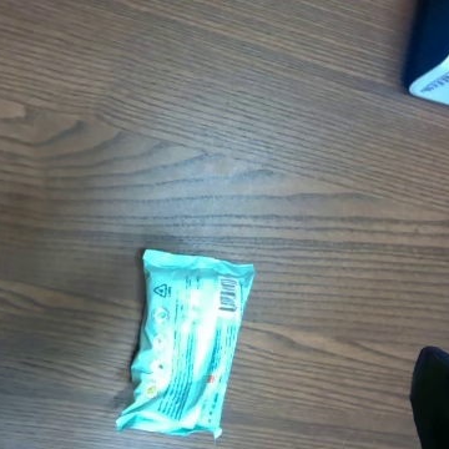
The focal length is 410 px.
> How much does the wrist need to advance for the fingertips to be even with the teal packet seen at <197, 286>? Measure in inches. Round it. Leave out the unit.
7
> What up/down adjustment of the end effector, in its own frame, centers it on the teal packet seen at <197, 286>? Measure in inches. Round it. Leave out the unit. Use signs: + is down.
4
